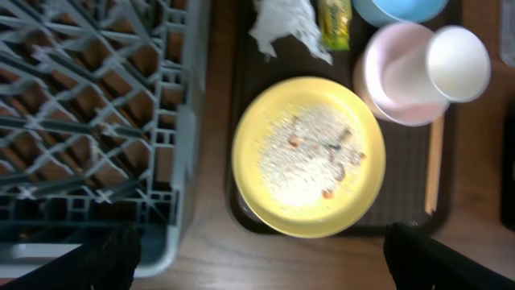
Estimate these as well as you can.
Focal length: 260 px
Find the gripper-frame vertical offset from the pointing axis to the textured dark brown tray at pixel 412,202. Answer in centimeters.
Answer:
14.9 centimeters down
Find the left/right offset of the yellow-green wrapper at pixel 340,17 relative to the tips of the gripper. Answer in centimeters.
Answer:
10.0 centimeters to the right
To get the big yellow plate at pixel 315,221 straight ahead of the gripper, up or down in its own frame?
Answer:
down
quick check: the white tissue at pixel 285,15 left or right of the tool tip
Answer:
right
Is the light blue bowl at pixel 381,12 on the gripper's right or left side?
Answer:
right
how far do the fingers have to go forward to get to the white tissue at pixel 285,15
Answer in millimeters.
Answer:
261 millimeters
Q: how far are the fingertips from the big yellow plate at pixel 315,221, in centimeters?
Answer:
24.2 centimeters
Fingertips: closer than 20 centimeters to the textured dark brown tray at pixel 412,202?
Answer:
nope
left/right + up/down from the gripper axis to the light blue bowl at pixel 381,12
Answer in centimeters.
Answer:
14.0 centimeters to the right / 7.8 centimeters up
